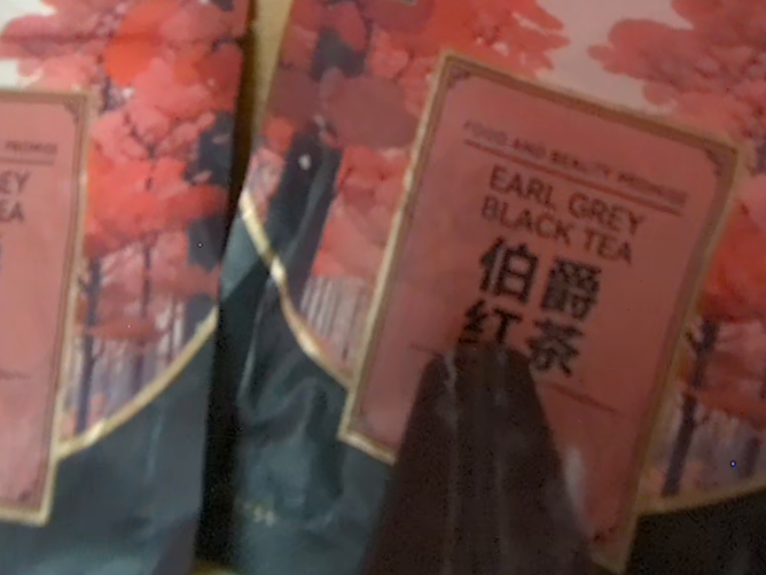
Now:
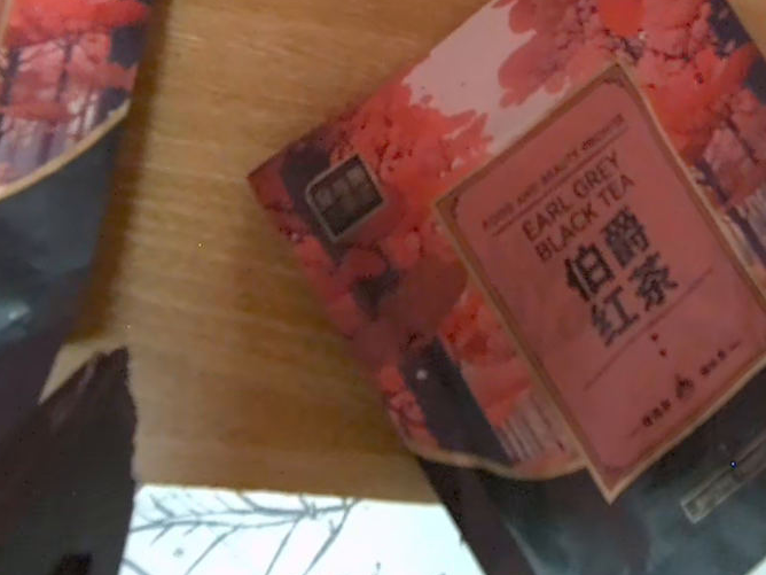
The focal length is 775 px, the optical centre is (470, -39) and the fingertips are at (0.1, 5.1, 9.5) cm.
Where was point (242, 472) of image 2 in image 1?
out of view
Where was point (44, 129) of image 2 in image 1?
[134, 350]
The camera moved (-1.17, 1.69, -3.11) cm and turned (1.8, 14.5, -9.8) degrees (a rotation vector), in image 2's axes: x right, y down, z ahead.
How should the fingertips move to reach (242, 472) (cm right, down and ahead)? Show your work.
In image 1: out of view, so can't triangulate
Depth by eye ≈ 11.7 cm
Right of the camera ≈ -3.4 cm
Down from the camera ≈ 7.2 cm
From the fingertips = (right, down, depth) − fingertips = (-3.4, 7.2, 11.7) − (0.1, 5.1, 9.5) = (-3.5, 2.1, 2.2) cm
Between the fingers? no
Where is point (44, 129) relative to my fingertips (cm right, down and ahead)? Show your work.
In image 1: (134, 350)
Lens distortion: small
With the camera's turn undone = (134, 350) rotated by (-1.8, -14.5, 9.8) degrees = (-224, 360)
Parallax in x = -224 − 44 = -268 px
Pixels from centre = -224 − 470 = -694 px
Depth = (focal length × move right − pixels from centre × move ahead) / parallax = (775 × (-1.17) − (-694) × (-3.11)) / (-268) = (-906.75 − 2158.34) / (-268) = -3065.09 / (-268) = 11.4 cm
Right of the camera ≈ -6.2 cm
Down from the camera ≈ 2.3 cm
From the fingertips = (right, down, depth) − fingertips = (-6.2, 2.3, 11.4) − (0.1, 5.1, 9.5) = (-6.3, -2.8, 1.9) cm
Between the fingers? no
